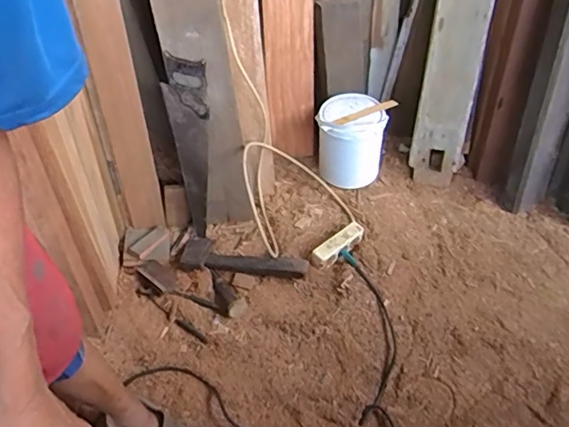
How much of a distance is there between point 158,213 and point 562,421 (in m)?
1.069

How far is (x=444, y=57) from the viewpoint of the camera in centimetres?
128.0

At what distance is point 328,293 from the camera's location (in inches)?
47.36

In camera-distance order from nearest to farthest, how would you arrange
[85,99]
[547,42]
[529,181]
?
[85,99], [547,42], [529,181]

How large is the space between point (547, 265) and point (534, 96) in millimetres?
436

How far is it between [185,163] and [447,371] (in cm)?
79.3

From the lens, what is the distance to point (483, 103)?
1.373 meters

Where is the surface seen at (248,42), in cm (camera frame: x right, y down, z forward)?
(-8.8, -42.2, 123.2)

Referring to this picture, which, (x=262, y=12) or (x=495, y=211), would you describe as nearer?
(x=262, y=12)

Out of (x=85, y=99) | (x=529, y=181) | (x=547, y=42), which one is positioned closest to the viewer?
(x=85, y=99)

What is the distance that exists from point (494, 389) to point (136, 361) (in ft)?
2.669

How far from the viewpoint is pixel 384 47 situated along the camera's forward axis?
1.512 m

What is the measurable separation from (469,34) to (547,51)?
0.184 metres

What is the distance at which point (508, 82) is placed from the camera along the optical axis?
51.45 inches

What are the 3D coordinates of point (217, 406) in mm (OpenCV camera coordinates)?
(-145, 418, 1078)

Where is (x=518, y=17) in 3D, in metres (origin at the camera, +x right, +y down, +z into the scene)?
(0.565, -0.475, 1.213)

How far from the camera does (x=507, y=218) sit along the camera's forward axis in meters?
1.379

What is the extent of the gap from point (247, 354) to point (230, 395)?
96 mm

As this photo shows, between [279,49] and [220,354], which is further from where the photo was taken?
[279,49]

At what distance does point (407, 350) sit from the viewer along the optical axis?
1161mm

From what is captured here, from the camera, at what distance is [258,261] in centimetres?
121.4

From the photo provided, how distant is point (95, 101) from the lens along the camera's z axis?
1082 mm

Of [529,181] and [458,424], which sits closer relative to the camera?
[458,424]
